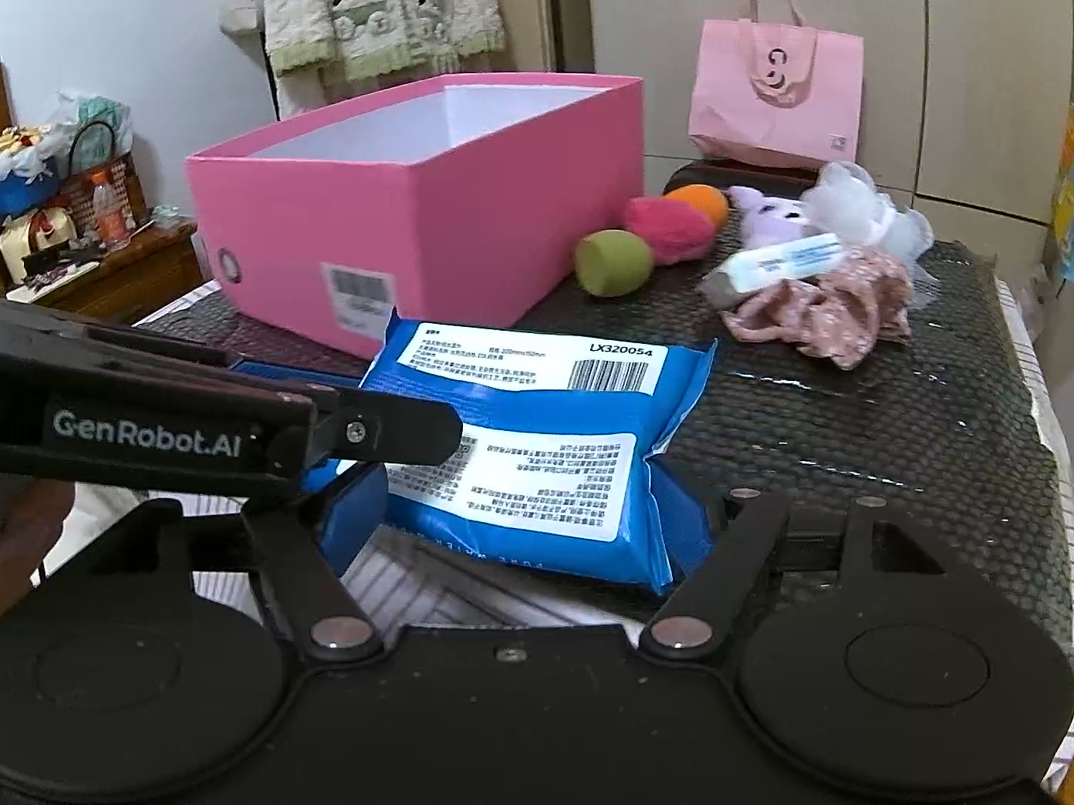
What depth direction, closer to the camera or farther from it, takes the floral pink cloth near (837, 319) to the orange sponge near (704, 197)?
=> farther
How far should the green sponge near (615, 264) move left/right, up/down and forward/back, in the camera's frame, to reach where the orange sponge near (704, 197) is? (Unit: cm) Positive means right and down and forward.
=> (8.0, -5.9, 6.5)
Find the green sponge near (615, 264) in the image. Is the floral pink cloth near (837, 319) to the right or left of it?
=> right
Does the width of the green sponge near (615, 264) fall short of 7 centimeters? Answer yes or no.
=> yes
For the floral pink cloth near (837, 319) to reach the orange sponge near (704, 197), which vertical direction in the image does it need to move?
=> up
